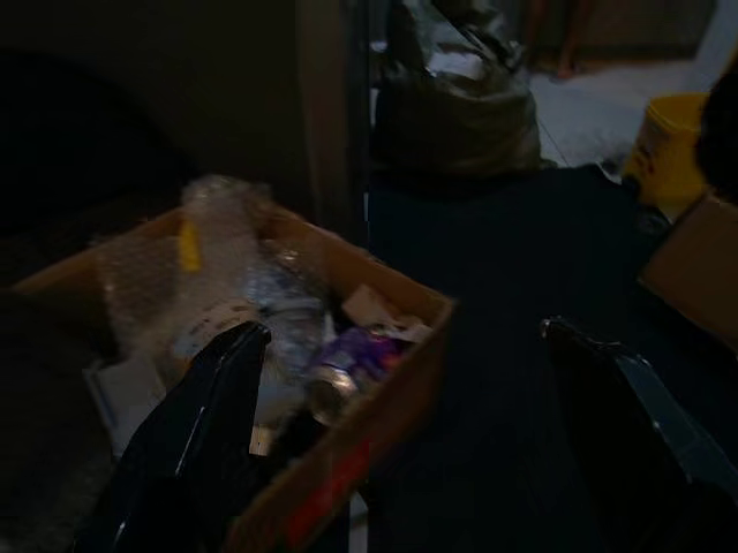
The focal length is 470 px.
Operator: does the camera sit more than 29 centimetres from the point at [231, 286]
Robot: yep
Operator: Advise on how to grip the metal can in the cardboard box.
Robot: Grip it gently around its sides so the thin metal doesn't get dented.
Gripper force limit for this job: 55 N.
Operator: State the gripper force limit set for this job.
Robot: 55 N
Operator: Does the point at [317, 89] lie farther from the camera than the point at [690, 475]?
Robot: yep
Operator: Given 22 centimetres, is the point at [227, 346] nearer the camera than that?
Robot: yep
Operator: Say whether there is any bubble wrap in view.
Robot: Yes, there is clear bubble wrap in the cardboard box.
Operator: i need the depth for the purple can at [352, 351]
Robot: roughly 40.9 centimetres
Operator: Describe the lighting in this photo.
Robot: Very dim and shadowy
